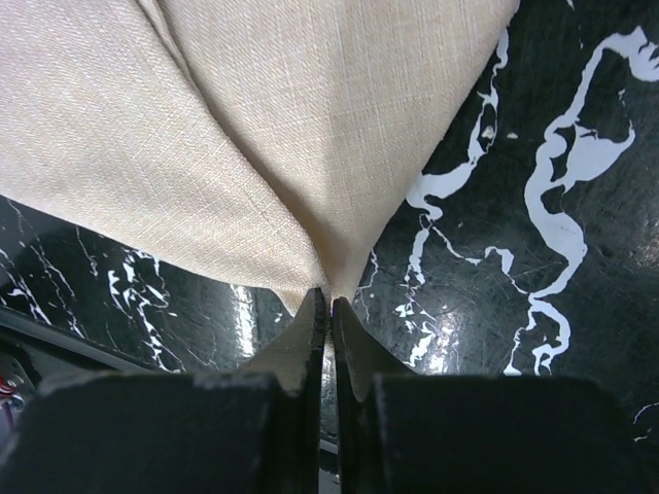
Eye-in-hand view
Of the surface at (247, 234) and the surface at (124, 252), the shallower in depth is the surface at (247, 234).
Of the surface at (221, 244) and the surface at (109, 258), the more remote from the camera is the surface at (109, 258).
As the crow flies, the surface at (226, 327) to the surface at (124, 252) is 73 millimetres.
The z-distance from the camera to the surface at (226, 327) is 234 millimetres.
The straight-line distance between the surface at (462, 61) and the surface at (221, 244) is 105 millimetres.
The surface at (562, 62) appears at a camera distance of 111 millimetres.
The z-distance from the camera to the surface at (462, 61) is 110 millimetres.
